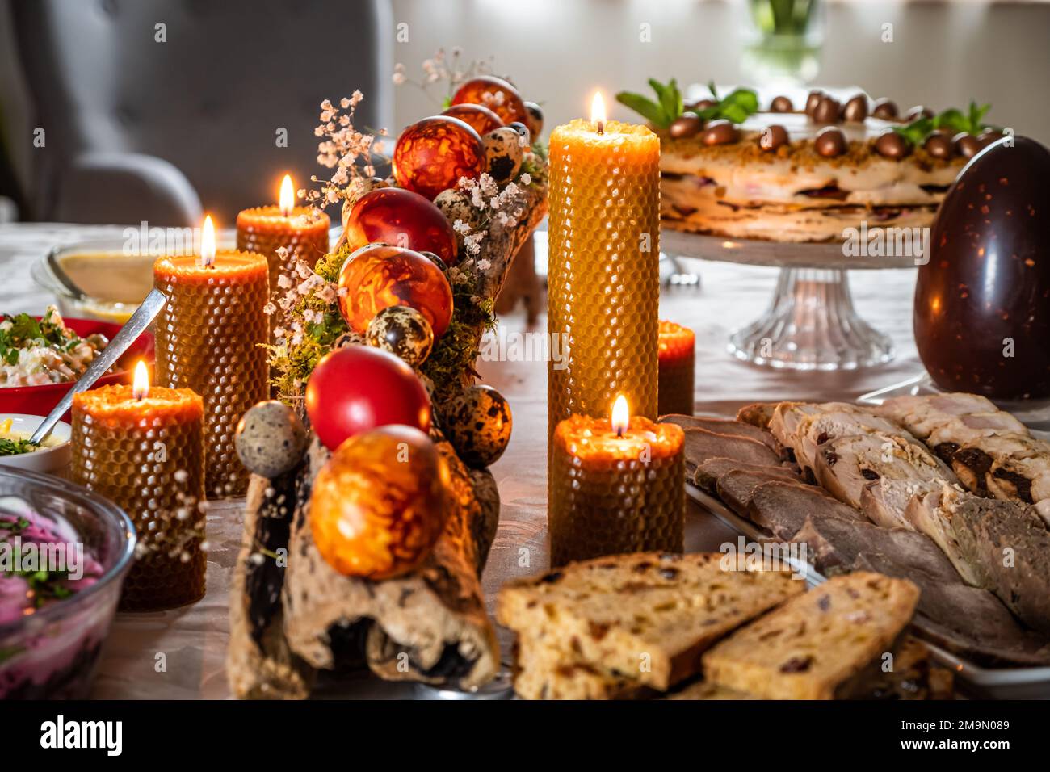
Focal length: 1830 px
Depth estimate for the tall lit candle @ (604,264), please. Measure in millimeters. 986 mm
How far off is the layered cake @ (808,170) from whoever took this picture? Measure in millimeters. 1375 mm
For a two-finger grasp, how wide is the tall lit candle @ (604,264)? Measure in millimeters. 58 mm
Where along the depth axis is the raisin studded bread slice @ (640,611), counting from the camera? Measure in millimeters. 827 mm
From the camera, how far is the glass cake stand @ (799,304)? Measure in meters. 1.431 m
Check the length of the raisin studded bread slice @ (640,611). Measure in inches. 5.4 in
